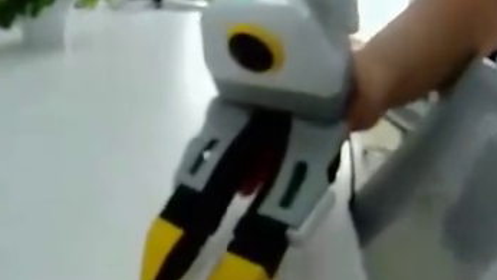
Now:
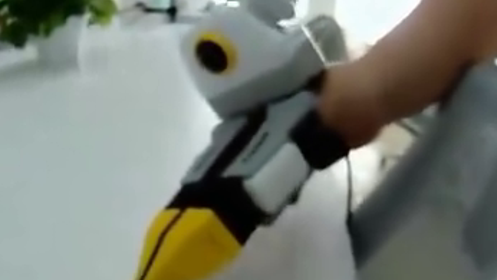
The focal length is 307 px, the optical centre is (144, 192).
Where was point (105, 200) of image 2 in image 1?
[102, 181]
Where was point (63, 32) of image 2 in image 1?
[51, 13]
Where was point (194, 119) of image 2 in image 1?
[188, 102]
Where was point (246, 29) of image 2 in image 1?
moved
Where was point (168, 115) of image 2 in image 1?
[161, 97]
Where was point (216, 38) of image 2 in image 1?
moved
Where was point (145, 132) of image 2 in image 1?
[139, 114]
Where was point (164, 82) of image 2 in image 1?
[154, 65]
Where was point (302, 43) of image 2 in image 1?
moved
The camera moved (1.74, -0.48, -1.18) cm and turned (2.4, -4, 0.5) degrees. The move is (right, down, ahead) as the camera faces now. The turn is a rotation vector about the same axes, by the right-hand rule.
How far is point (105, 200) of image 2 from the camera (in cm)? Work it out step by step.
In image 1: (102, 181)
Lens distortion: small
Corrected for the turn = (102, 181) rotated by (-2.4, 4, -0.5) degrees = (124, 194)
Shift in x = 124 - 105 = 19 px
Pixels from centre = 124 - 144 = -20 px
Depth = (focal length * move right - pixels from centre * move ahead) / shift = (307 * 1.74 - (-20) * (-1.18)) / 19 = (534.18 - 23.6) / 19 = 510.58 / 19 = 26.9 cm
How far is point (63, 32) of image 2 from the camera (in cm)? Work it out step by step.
In image 1: (51, 13)
Lens distortion: too large to triangulate
Depth by eye ≈ 67.1 cm
